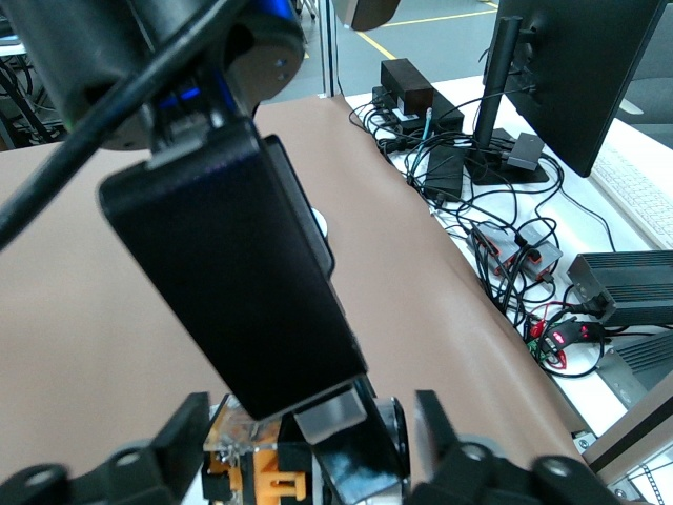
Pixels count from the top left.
<question>Can you tell me whether the point at column 88, row 68 or the point at column 423, row 207 is closer to the camera?</question>
<answer>the point at column 88, row 68</answer>
<question>Can you tell me whether the point at column 588, row 273 or the point at column 360, row 463 is closer to the camera?</question>
<answer>the point at column 360, row 463</answer>
<question>Can you tell me whether the point at column 537, row 193 or the point at column 153, row 404 is closer to the camera?</question>
<answer>the point at column 153, row 404</answer>
